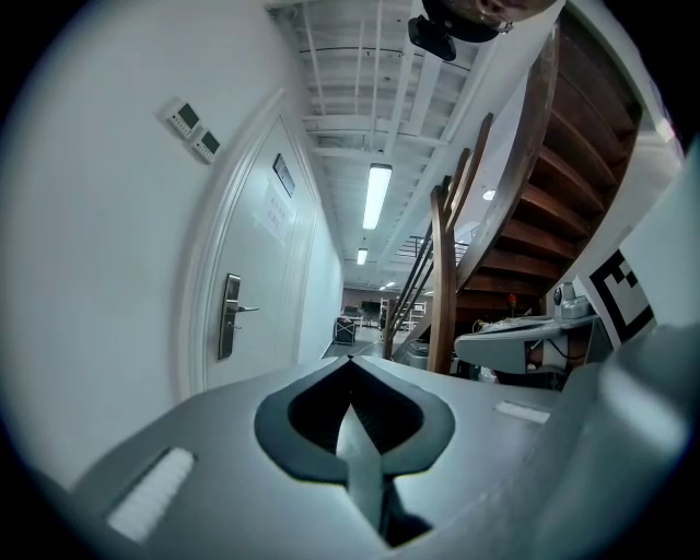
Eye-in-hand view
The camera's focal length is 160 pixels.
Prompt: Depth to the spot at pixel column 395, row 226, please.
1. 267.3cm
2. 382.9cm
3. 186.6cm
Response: 1

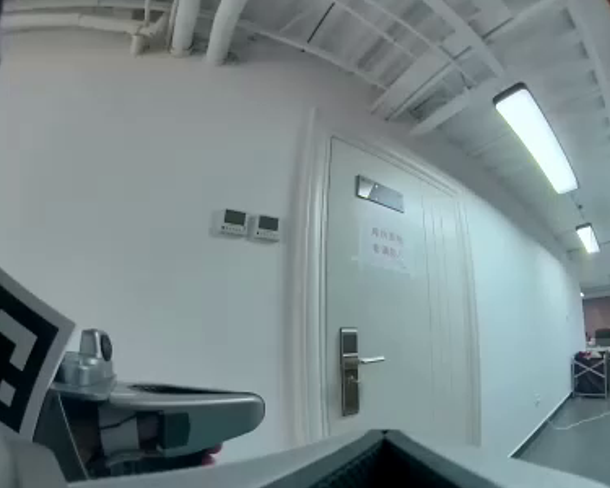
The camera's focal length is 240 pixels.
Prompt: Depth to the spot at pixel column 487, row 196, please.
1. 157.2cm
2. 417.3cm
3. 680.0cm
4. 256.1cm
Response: 1

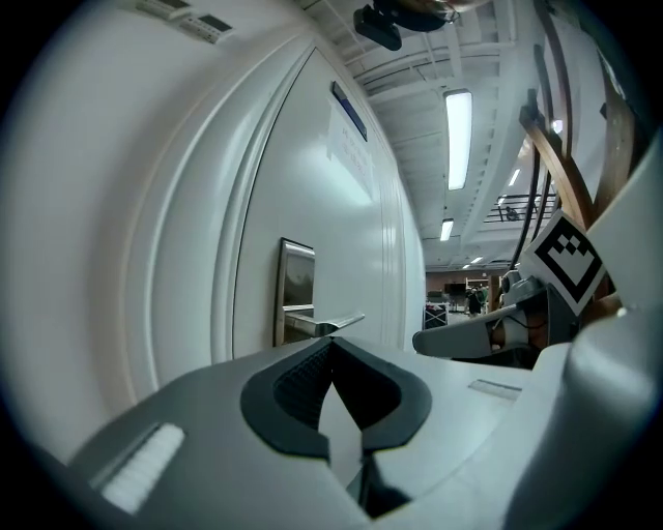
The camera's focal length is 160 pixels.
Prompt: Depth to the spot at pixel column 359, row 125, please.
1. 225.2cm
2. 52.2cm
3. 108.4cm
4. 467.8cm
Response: 2

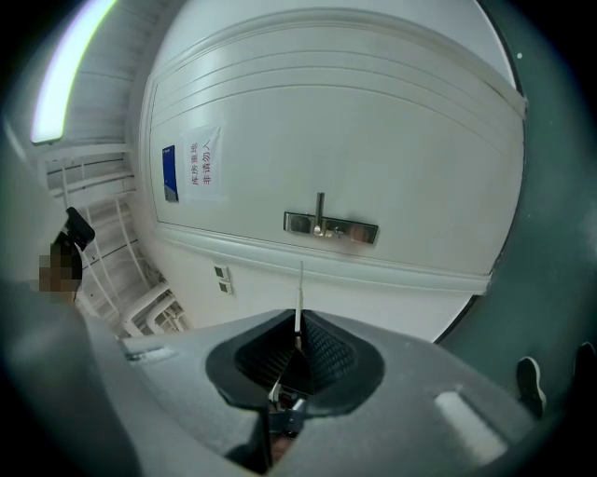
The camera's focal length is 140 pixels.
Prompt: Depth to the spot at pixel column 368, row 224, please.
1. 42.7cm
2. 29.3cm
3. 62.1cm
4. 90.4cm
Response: 1

